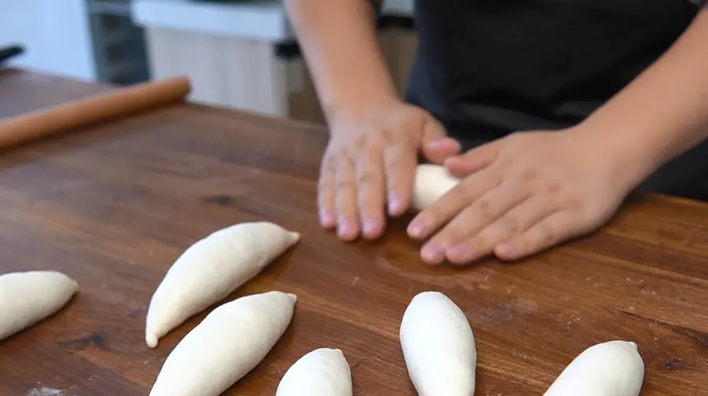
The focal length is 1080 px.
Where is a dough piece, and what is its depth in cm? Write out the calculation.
Position in the image: (212, 272)
Edges: (145, 329), (278, 225)
Apparent size = sqrt((278 - 145)^2 + (329 - 225)^2) = 169 px
Actual size ≈ 11.5 cm
Depth = focal length * actual size / apparent size = 1080 * 11.5 / 169 = 73.5 cm
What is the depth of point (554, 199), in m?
0.797
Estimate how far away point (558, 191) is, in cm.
80.0
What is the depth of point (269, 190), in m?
0.894
